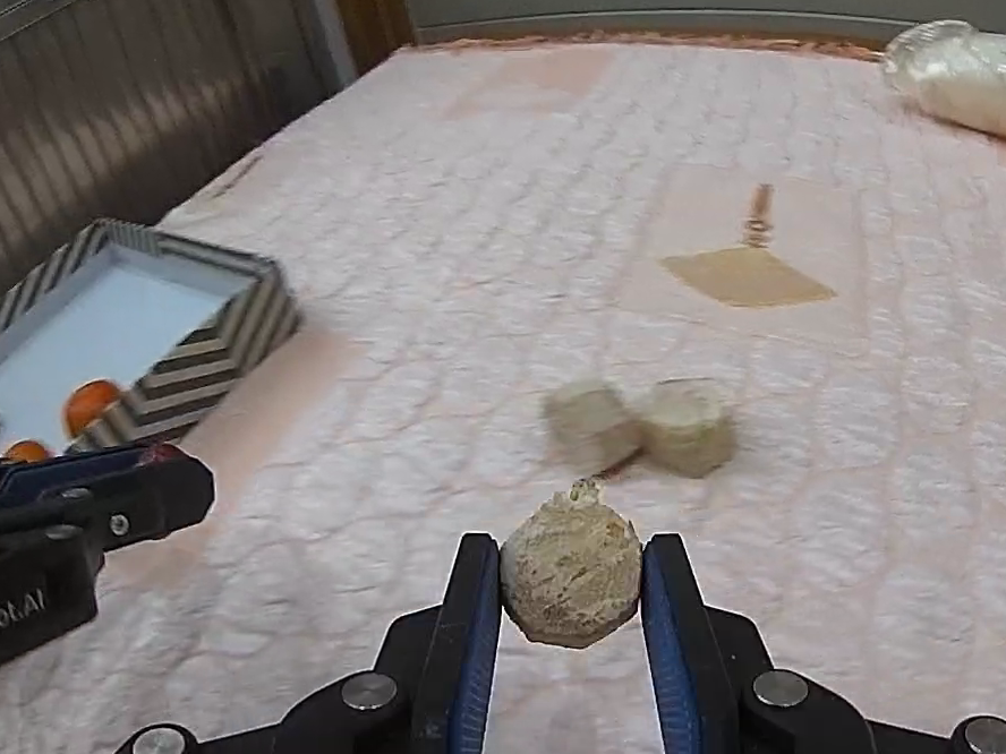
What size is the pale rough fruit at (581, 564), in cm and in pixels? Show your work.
True size: about 2.6 cm
Edge pixels: (514, 621), (630, 524)
Apparent size = sqrt((630 - 514)^2 + (621 - 524)^2) = 151 px
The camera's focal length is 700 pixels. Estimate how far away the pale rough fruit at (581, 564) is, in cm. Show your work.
Distance from the camera = focal length * true size / apparent size = 700 * 2.6 / 151 = 12.1 cm
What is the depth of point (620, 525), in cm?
11.9
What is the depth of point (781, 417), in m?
0.23
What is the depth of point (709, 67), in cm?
48.4
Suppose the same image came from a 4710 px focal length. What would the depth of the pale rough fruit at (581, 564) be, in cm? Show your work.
Distance from the camera = focal length * true size / apparent size = 4710 * 2.6 / 151 = 81.1 cm
